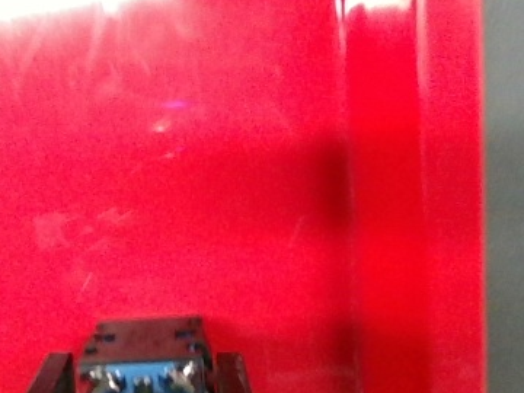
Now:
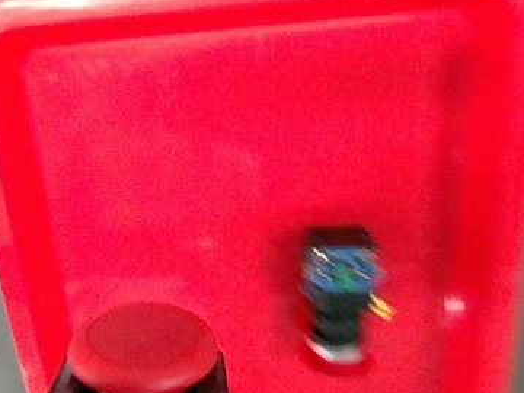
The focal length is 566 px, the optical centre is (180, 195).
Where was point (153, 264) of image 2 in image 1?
out of view
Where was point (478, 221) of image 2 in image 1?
[392, 303]
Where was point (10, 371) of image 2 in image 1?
out of view
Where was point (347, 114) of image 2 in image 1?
[142, 115]
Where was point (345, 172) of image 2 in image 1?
[153, 221]
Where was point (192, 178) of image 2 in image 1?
out of view
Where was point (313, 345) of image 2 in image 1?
out of view
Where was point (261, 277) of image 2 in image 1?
out of view
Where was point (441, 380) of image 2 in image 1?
out of view
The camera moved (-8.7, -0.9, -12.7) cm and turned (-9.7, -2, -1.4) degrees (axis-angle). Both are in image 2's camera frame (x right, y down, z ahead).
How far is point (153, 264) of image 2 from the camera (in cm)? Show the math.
Match in image 1: out of view, so can't triangulate
Depth: about 31.6 cm
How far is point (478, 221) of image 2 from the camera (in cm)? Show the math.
Match in image 1: (392, 303)
Lens distortion: small
Corrected for the turn = (392, 303) rotated by (9.7, 2, 1.4) degrees = (409, 212)
Disparity in x = 409 - 478 = -69 px
Pixels from centre = 409 - 180 = 229 px
Depth = (focal length * move right - pixels from centre * move ahead) / disparity = (566 * (-8.7) - 229 * (-12.7)) / (-69) = (-4924.2 - (-2908.3)) / (-69) = -2015.9 / (-69) = 29.2 cm
